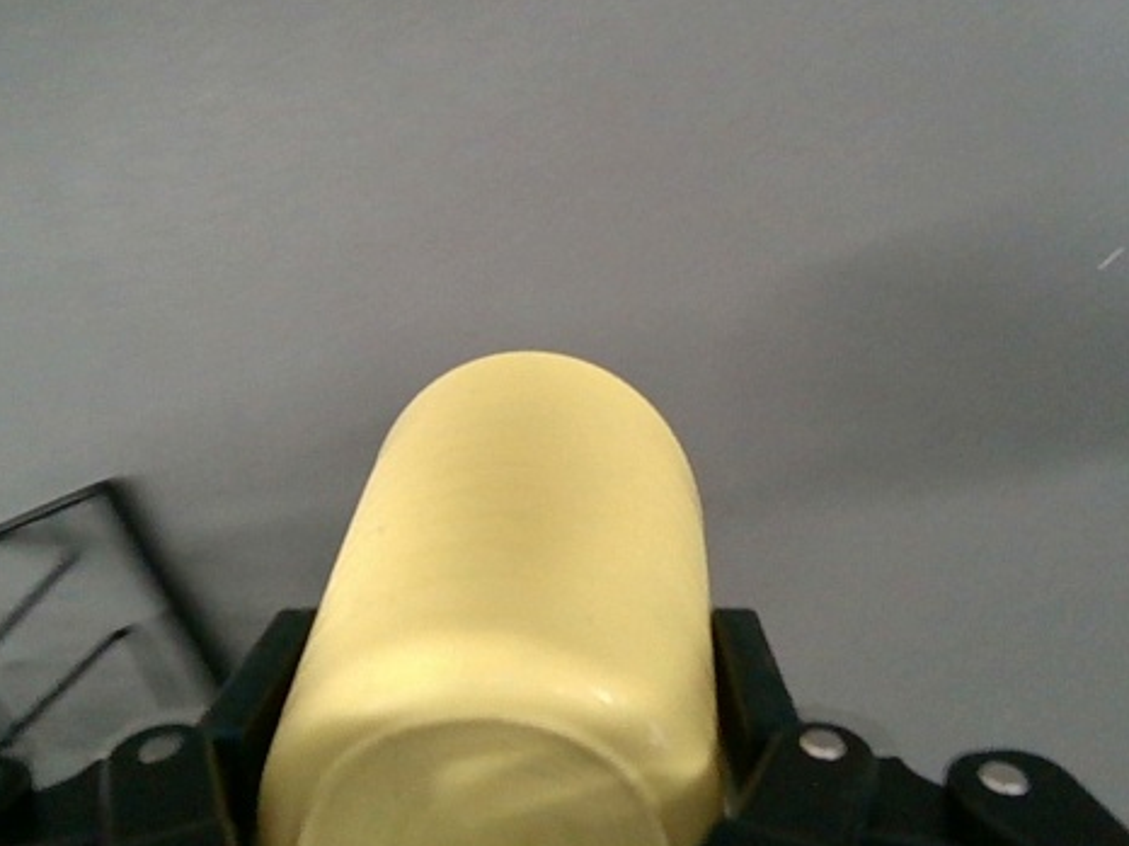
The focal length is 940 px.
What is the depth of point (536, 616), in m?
0.11
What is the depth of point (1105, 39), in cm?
27.4
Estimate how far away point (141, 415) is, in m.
0.35
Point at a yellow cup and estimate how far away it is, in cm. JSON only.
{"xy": [495, 742], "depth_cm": 10.4}
